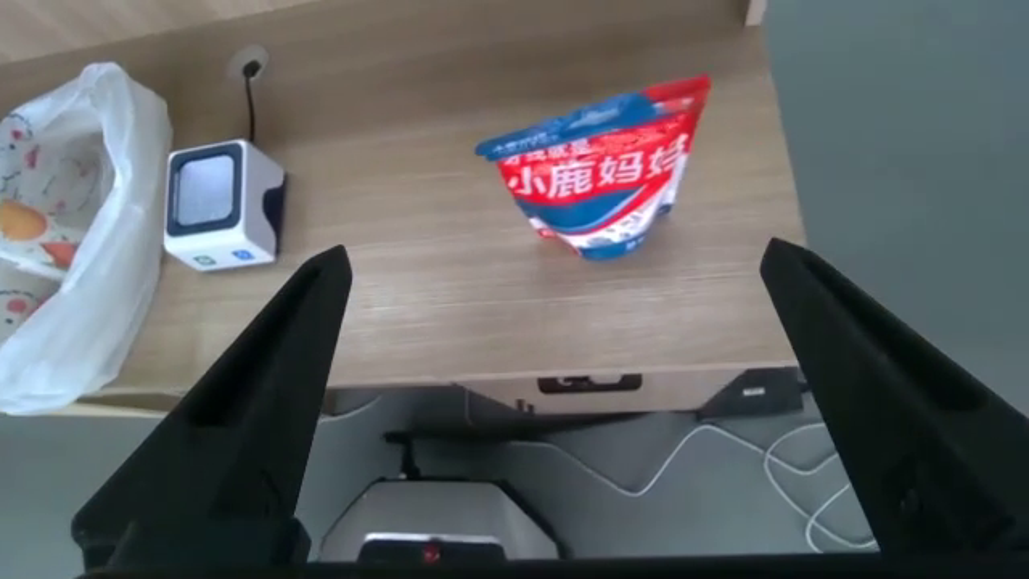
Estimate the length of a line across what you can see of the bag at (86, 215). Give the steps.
Real span ≈ 34.3 cm
Edge pixels: (86, 68), (86, 393)
Span in pixels = 393 − 68 = 325 px
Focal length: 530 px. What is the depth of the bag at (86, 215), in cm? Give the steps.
Depth = focal length × real span ÷ span in pixels = 530 × 34.3 ÷ 325 = 55.9 cm
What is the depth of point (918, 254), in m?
1.134
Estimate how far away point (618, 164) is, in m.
0.384
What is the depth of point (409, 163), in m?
0.554
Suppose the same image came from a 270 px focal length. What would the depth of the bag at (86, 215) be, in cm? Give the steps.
Depth = focal length × real span ÷ span in pixels = 270 × 34.3 ÷ 325 = 28.5 cm
